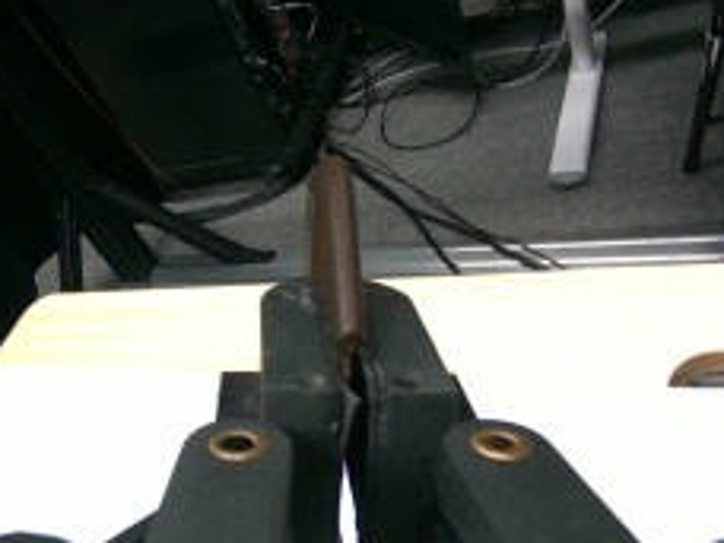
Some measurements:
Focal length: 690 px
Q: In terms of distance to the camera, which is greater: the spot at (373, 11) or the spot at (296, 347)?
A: spot at (373, 11)
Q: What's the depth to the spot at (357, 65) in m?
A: 2.03
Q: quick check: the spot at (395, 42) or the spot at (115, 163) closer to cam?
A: spot at (115, 163)
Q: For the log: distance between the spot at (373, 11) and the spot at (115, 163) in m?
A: 0.81
